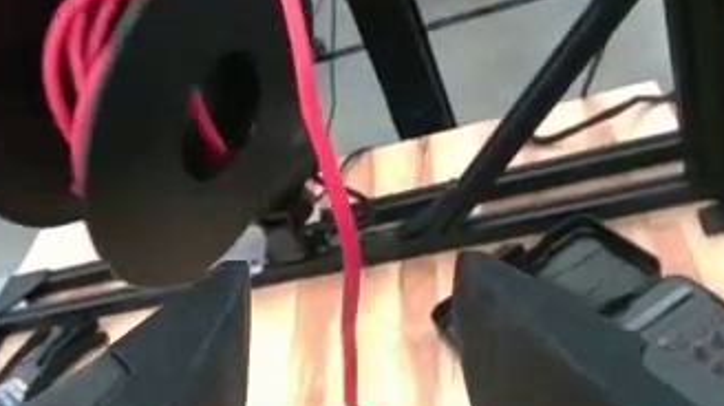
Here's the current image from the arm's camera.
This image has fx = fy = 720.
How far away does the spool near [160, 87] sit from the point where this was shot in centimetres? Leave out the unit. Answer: 11.3
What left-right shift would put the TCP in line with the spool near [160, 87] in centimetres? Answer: left 3.1
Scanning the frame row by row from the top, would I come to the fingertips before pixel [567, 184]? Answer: no
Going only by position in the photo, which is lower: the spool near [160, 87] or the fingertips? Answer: the fingertips
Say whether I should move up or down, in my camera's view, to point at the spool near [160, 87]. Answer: up
